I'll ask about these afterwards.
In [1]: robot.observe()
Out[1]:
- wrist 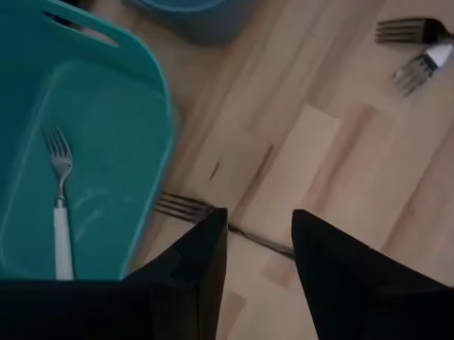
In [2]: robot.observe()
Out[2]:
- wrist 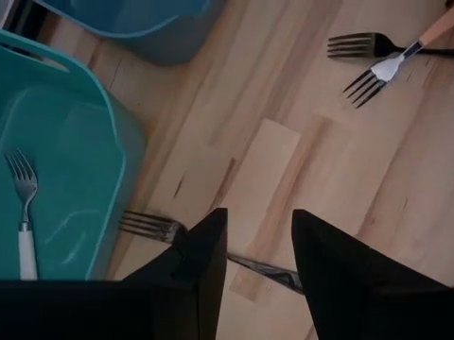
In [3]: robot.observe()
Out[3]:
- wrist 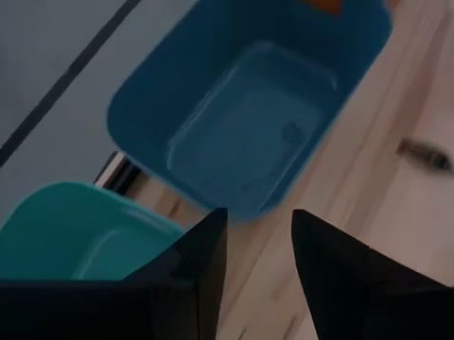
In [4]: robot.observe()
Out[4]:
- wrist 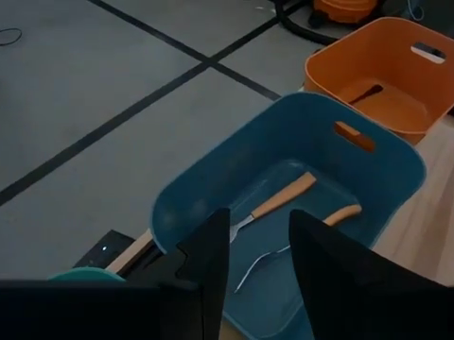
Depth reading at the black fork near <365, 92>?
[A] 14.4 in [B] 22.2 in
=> B
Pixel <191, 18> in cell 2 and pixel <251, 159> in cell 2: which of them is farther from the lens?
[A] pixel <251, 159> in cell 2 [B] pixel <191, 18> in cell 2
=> A
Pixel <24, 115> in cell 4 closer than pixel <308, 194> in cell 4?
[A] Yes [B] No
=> B
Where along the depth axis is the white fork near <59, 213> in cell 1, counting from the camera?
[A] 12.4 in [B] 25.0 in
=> A
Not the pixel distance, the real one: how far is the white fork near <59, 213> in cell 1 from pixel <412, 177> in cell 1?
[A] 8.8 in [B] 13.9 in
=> B
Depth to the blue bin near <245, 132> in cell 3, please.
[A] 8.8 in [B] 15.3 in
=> B
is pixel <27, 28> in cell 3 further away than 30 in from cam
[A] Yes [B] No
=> A
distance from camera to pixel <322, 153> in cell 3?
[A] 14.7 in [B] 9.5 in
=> A
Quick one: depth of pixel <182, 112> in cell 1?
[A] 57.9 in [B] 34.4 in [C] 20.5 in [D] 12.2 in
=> D
